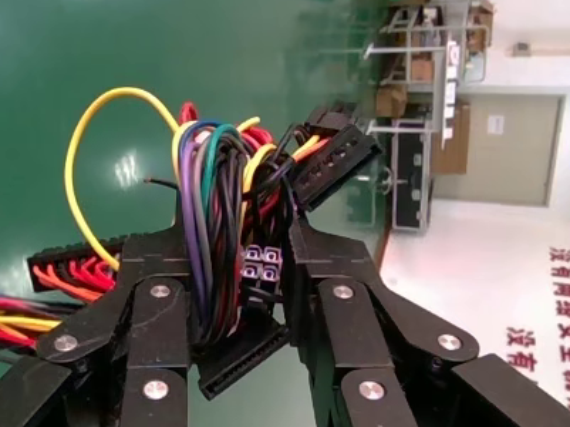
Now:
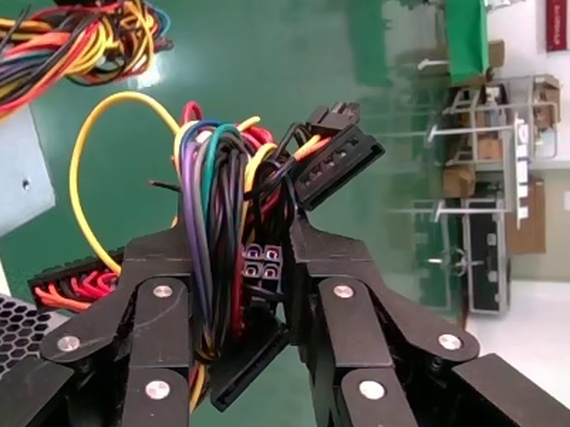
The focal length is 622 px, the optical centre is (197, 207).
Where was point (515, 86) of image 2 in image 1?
[451, 8]
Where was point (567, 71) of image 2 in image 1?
out of view
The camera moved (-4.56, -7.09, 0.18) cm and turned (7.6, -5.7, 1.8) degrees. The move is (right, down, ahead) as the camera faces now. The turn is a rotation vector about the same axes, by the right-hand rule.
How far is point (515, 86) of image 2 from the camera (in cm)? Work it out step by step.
In image 1: (451, 8)
Lens distortion: small
Corrected for the turn = (451, 8) rotated by (-7.6, 5.7, -1.8) degrees = (511, 80)
Parallax in y = 80 − 86 = -6 px, too small to triangulate
Estimated depth ≈ 664.4 cm
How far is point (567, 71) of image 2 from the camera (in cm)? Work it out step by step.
In image 1: out of view, so can't triangulate
Estimated depth ≈ 664.3 cm
